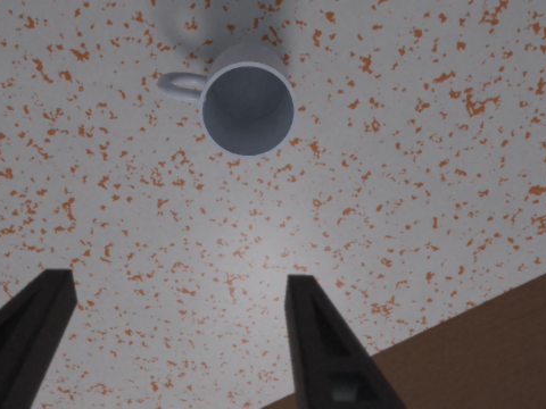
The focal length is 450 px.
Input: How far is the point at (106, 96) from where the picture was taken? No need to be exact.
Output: Approx. 408 mm.
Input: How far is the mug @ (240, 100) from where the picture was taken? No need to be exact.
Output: Approx. 413 mm.
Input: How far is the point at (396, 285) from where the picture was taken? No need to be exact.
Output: Approx. 524 mm.
